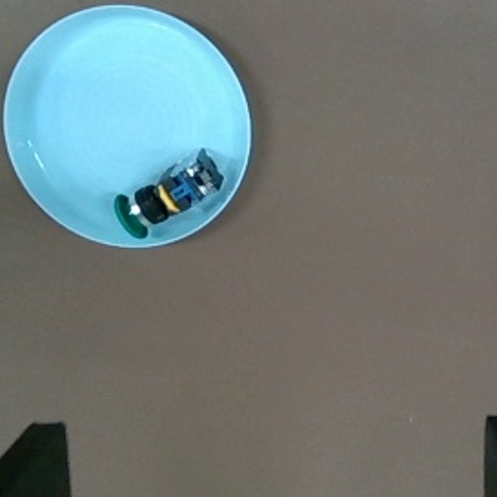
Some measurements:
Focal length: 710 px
The estimated width of the blue plate is 7.3 in.
The depth at the blue plate is 21.3 in.
